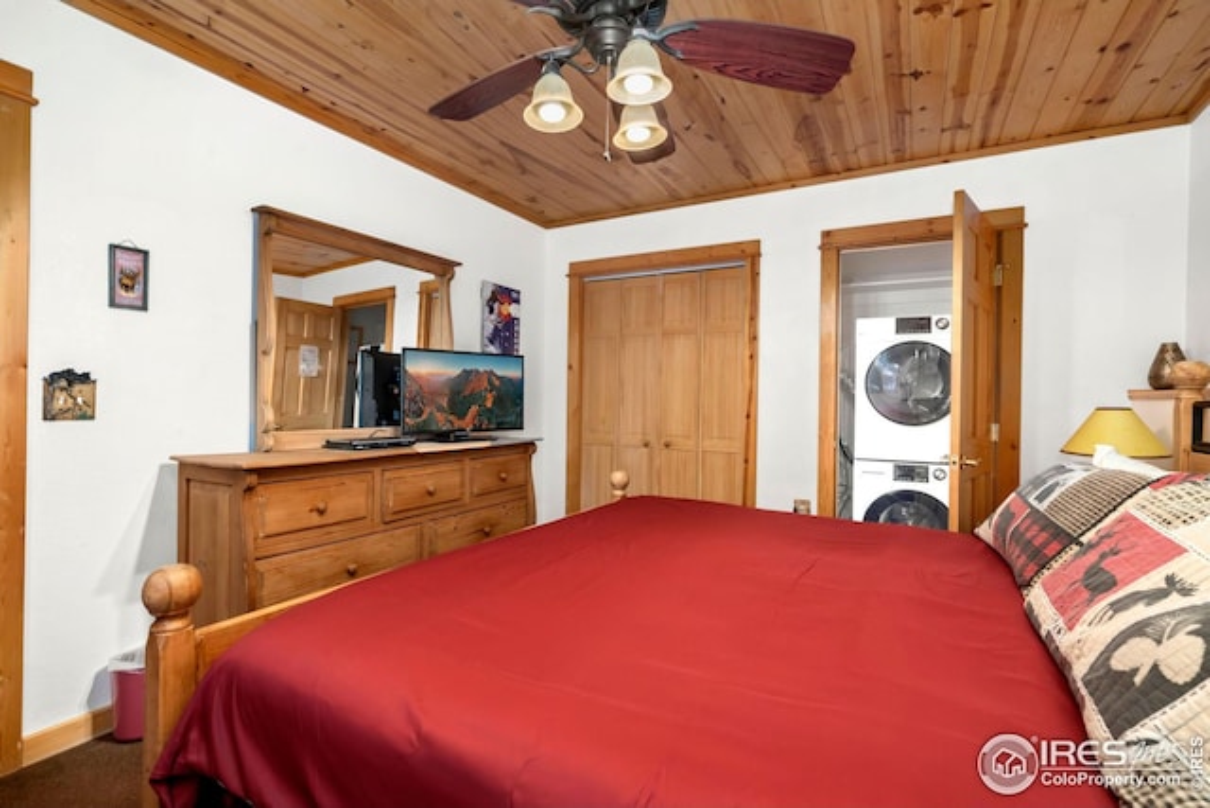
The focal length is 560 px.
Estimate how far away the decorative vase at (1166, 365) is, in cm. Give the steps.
Opposite edges: (1176, 341), (1154, 389)
Actual span ≈ 22.9 cm
Span in pixels = √((1176 - 1154)² + (389 - 341)²) = 53 px
Depth = focal length · actual span / span in pixels = 560 · 22.9 / 53 = 242.0 cm
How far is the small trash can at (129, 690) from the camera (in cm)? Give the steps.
Opposite edges: (126, 651), (128, 742)
Actual span ≈ 30.9 cm
Span in pixels = √((128 - 126)² + (742 - 651)²) = 91 px
Depth = focal length · actual span / span in pixels = 560 · 30.9 / 91 = 190.2 cm
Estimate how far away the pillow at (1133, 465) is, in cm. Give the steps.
Opposite edges: (1093, 453), (1166, 474)
Actual span ≈ 20.2 cm
Span in pixels = √((1166 - 1093)² + (474 - 453)²) = 76 px
Depth = focal length · actual span / span in pixels = 560 · 20.2 / 76 = 148.8 cm
